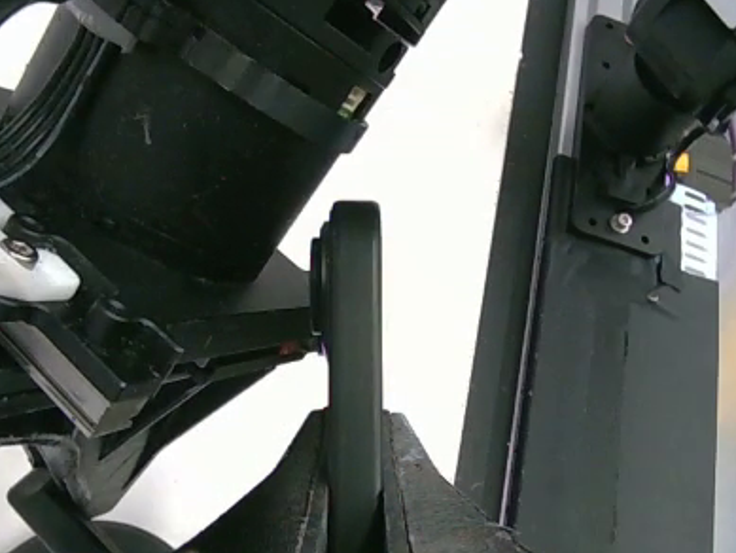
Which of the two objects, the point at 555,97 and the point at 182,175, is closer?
the point at 182,175

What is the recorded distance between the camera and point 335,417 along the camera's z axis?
108mm

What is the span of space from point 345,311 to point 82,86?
0.058 metres

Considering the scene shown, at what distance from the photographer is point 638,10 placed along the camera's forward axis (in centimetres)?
45.4

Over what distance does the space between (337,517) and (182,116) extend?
69 millimetres

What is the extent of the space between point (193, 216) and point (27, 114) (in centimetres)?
3.1

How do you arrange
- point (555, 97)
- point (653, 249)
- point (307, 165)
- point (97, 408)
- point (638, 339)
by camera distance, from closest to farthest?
point (97, 408)
point (307, 165)
point (638, 339)
point (653, 249)
point (555, 97)

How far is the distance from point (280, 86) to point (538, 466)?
35.2 cm

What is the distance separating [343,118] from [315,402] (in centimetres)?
29.6

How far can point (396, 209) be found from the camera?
1.567 ft

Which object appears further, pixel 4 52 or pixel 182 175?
pixel 4 52

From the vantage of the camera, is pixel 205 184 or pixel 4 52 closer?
pixel 205 184

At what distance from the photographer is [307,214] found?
46.0 cm

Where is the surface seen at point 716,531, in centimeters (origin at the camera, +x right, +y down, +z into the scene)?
(21.4, 15.6, 44.2)

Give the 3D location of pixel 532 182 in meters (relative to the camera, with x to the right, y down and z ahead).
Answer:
(0.113, -0.063, 0.517)

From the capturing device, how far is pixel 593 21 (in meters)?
0.581

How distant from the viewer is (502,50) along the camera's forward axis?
55.9 centimetres

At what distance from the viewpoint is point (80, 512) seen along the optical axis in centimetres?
19.4

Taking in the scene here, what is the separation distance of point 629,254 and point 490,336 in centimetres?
12.2

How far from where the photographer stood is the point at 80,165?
0.125 metres

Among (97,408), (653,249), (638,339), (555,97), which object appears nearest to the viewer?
(97,408)

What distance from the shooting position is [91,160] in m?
0.125

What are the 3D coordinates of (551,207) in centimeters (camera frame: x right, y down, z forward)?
(12.3, -4.6, 50.5)
